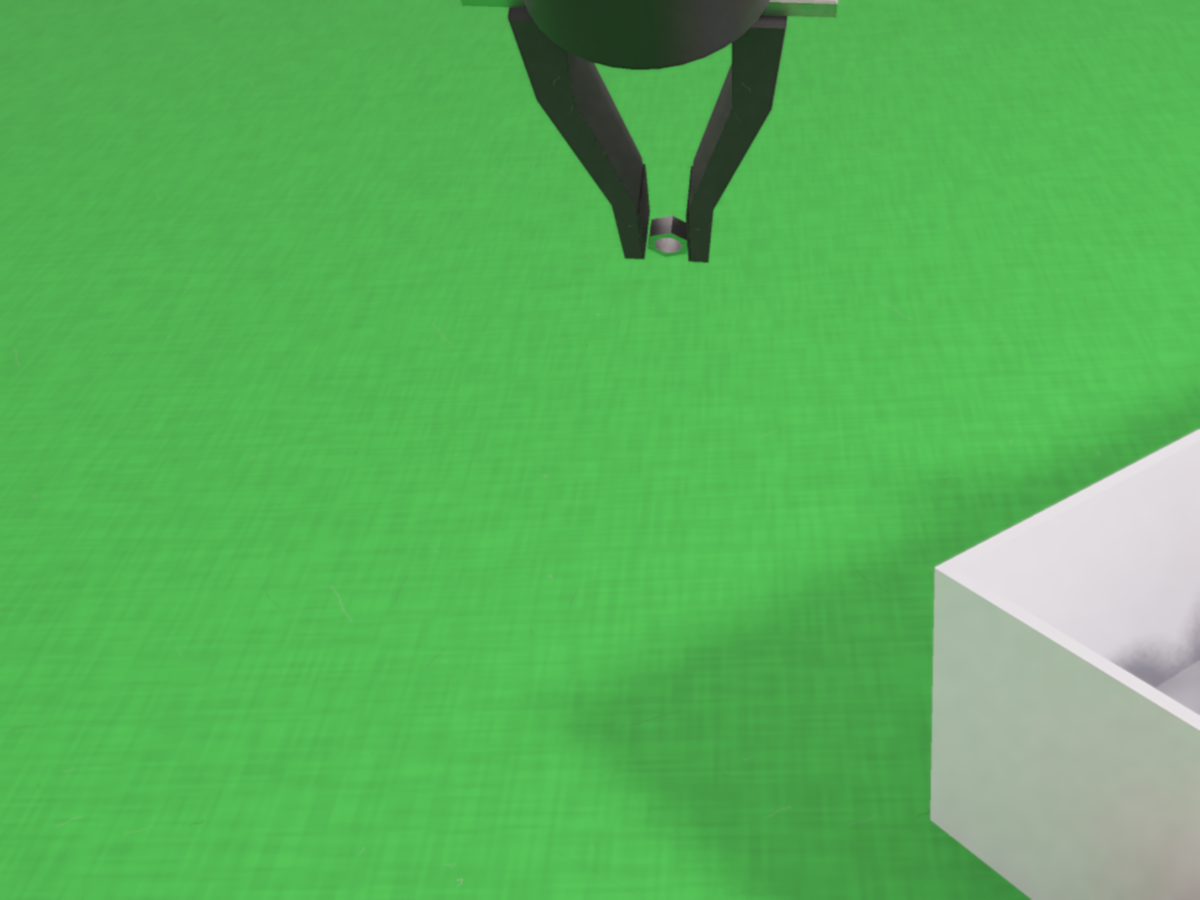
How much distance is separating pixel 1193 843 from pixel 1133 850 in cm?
2.9

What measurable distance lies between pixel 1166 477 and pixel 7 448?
26.52 inches

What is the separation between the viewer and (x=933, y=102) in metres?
1.311

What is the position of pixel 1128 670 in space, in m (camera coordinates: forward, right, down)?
(0.628, 0.216, 0.090)

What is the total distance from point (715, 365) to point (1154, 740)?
497 mm

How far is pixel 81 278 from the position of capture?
3.795 ft

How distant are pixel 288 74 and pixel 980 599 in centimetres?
122.5

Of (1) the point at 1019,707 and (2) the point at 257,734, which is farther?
(2) the point at 257,734

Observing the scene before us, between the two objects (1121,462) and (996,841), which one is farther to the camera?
(1121,462)

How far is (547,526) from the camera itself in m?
0.803

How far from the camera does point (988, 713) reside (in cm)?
54.1

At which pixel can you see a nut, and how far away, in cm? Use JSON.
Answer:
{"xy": [667, 236], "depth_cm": 48.8}

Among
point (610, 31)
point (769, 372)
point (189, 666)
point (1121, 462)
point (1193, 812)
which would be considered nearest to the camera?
point (610, 31)

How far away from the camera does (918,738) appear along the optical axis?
0.638 m

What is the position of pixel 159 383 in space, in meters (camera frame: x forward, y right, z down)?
(0.991, -0.284, -0.043)

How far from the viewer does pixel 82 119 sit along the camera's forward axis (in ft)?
4.950

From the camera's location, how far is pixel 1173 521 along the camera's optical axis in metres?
0.603

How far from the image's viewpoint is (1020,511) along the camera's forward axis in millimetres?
773
